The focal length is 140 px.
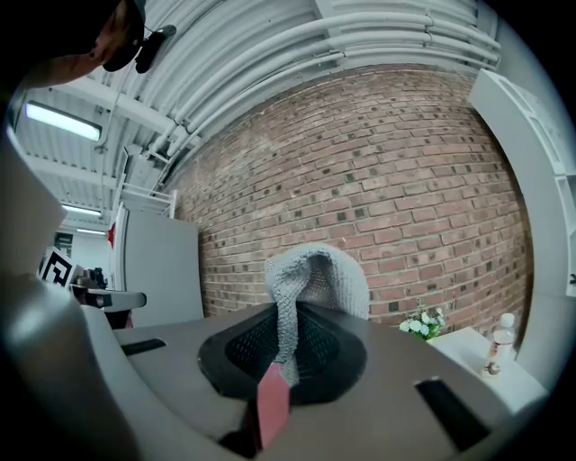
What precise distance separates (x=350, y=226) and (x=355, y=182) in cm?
20.8

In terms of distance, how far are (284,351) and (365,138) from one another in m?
0.848

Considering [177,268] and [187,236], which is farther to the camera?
[187,236]

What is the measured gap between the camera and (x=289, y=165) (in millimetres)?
716

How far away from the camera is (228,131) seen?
3.478 feet

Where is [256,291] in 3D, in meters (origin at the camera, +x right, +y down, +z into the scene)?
(-0.174, 0.316, 0.715)

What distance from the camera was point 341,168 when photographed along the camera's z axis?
0.593 m

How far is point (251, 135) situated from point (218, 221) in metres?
0.707

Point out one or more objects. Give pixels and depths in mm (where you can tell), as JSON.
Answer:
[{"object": "brick wall", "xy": [405, 180], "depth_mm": 464}, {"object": "cloth", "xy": [310, 278]}]

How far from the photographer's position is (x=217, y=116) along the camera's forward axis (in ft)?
3.033

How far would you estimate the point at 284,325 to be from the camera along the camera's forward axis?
90mm

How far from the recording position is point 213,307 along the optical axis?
2.817ft

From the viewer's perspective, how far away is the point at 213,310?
0.857 metres

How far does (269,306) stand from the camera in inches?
3.67

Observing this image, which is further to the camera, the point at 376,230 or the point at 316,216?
the point at 316,216

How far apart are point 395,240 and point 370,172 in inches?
12.76

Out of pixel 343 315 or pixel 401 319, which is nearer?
pixel 343 315

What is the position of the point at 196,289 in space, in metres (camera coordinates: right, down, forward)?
(-0.641, 0.384, 0.808)
